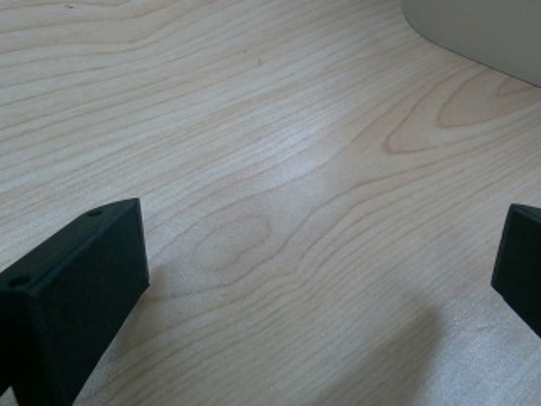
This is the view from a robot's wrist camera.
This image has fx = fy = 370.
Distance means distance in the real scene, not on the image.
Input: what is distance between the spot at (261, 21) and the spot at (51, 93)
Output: 9.1 cm
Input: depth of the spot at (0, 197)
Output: 11.1 cm
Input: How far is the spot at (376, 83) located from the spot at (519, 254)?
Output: 9.4 cm
